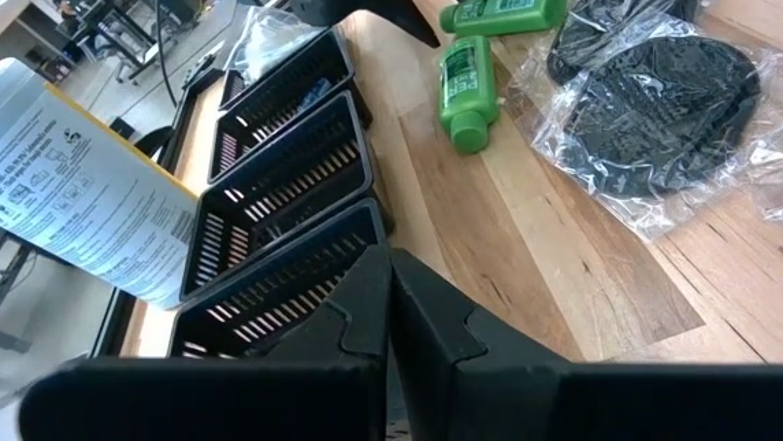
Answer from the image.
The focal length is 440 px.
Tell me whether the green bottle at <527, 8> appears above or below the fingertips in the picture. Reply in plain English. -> The green bottle at <527, 8> appears above the fingertips in the picture.
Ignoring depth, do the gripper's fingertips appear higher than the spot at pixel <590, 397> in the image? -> Yes.
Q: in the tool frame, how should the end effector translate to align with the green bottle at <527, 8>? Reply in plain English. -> 11.6 centimetres right and 7.5 centimetres up, roughly.
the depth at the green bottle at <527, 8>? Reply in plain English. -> I'd say 31.3 centimetres.
